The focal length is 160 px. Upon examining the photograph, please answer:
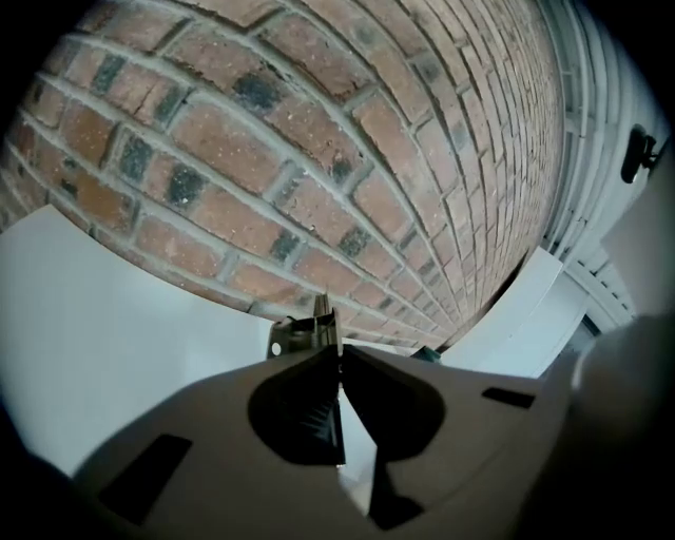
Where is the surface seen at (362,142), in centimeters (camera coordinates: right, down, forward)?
(2.5, -13.3, 14.0)

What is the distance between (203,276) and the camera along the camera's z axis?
158 mm

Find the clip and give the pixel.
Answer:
(307, 334)

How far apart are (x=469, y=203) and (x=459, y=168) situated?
0.093 m

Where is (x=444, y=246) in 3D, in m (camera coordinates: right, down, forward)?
(0.223, -0.050, 0.298)

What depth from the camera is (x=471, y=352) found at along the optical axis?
89.3 centimetres

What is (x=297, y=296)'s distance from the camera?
0.233m

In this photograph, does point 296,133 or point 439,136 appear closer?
point 296,133

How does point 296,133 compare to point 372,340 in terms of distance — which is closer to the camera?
point 296,133

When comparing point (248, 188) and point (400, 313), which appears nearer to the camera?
point (248, 188)

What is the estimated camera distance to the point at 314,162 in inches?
5.45

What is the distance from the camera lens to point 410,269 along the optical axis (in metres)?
0.298

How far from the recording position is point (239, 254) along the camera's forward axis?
6.44 inches

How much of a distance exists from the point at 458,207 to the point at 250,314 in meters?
0.398

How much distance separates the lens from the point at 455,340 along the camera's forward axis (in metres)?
1.041

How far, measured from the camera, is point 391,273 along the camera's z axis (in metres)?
0.283

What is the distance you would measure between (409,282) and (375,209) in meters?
0.197
